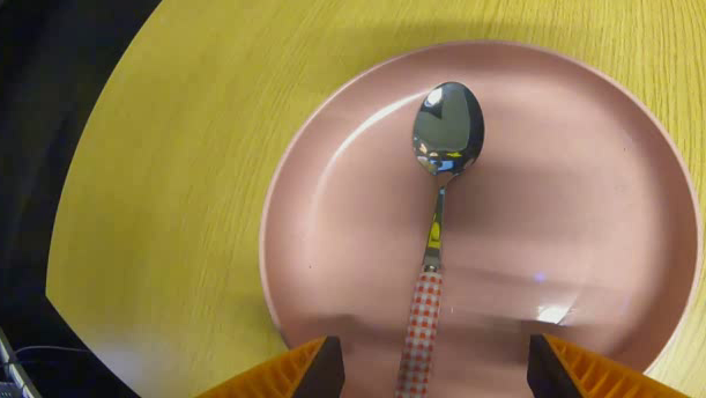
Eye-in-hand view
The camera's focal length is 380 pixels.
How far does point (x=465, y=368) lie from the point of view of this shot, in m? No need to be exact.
Approx. 0.15 m
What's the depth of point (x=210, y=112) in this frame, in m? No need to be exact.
Approx. 0.28 m
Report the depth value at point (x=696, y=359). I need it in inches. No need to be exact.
Approx. 4 in
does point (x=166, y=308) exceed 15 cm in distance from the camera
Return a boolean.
True
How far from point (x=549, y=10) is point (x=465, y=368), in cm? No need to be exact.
Approx. 25 cm
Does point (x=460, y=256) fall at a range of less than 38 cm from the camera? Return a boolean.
True
